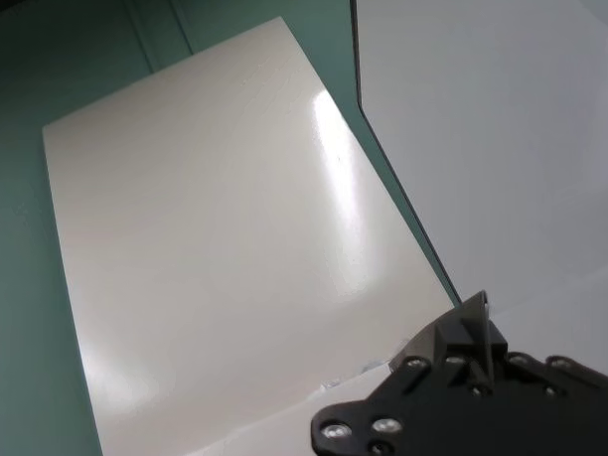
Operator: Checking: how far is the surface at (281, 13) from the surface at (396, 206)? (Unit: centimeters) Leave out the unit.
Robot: 76.0
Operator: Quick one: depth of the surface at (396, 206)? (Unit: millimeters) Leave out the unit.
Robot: 1421
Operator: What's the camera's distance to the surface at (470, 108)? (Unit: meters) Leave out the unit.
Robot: 0.824
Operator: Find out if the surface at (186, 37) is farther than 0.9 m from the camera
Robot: yes
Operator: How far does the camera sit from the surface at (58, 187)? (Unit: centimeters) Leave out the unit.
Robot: 168.3
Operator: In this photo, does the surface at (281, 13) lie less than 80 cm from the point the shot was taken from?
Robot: no
